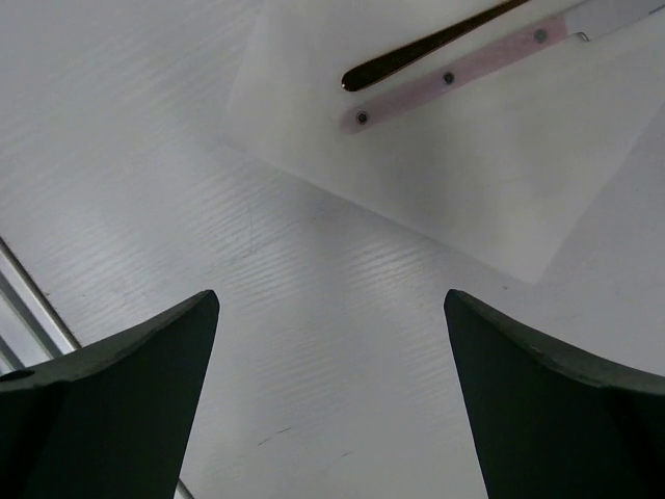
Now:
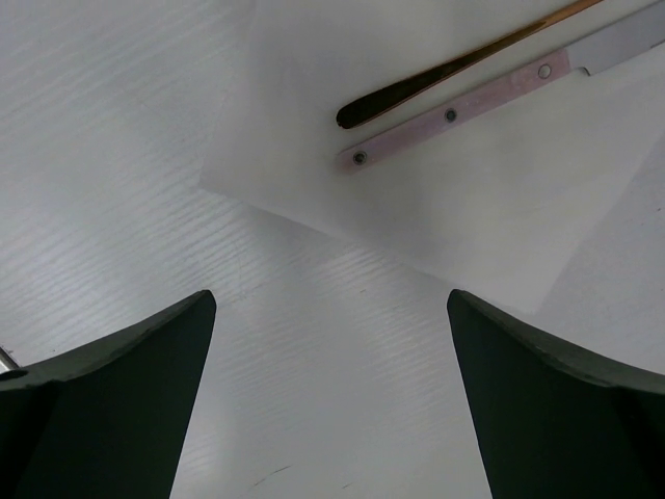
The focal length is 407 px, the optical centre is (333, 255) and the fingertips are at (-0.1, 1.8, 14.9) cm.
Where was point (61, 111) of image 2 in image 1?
[102, 74]
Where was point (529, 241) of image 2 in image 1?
[530, 208]
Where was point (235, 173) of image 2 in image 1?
[250, 131]
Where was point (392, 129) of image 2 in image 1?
[393, 91]
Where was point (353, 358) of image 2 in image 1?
[357, 319]
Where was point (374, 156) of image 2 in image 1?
[376, 116]
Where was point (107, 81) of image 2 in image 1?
[141, 47]
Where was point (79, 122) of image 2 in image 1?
[116, 84]
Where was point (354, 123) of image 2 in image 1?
[359, 86]
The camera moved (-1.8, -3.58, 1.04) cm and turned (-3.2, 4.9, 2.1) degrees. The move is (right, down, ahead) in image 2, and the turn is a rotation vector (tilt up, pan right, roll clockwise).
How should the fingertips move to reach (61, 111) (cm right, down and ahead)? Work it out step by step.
Same point in image 1: (102, 74)
Lens distortion: small
Without the rotation = (102, 74) rotated by (3.2, -4.9, -2.1) degrees = (39, 45)
Shift in y = 45 - 111 = -66 px
Pixels from centre = 45 - 255 = -210 px
Depth = (focal length * move down - pixels from centre * move ahead) / shift = (407 * (-3.58) - (-210) * 1.04) / (-66) = (-1457.06 - (-218.4)) / (-66) = -1238.66 / (-66) = 18.8 cm
Right of the camera = (x - centre x) * depth / focal length = (61 - 333) * 18.8 / 407 = -12.6 cm
Down from the camera = (y - centre y) * depth / focal length = (111 - 255) * 18.8 / 407 = -6.7 cm
Offset = (right, down, depth) - fingertips = (-12.6, -6.7, 18.8) - (-0.1, 1.8, 14.9) = (-12.5, -8.5, 3.9) cm
Would the fingertips close on that exact spot? no
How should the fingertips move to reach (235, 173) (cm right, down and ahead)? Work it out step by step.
Same point in image 1: (250, 131)
Lens distortion: small
Without the rotation = (250, 131) rotated by (3.2, -4.9, -2.1) degrees = (206, 107)
Shift in y = 107 - 173 = -66 px
Pixels from centre = 107 - 255 = -148 px
Depth = (focal length * move down - pixels from centre * move ahead) / shift = (407 * (-3.58) - (-148) * 1.04) / (-66) = (-1457.06 - (-153.92)) / (-66) = -1303.14 / (-66) = 19.7 cm
Right of the camera = (x - centre x) * depth / focal length = (235 - 333) * 19.7 / 407 = -4.7 cm
Down from the camera = (y - centre y) * depth / focal length = (173 - 255) * 19.7 / 407 = -4.0 cm
Offset = (right, down, depth) - fingertips = (-4.7, -4.0, 19.7) - (-0.1, 1.8, 14.9) = (-4.6, -5.8, 4.8) cm
Would the fingertips close on that exact spot? no
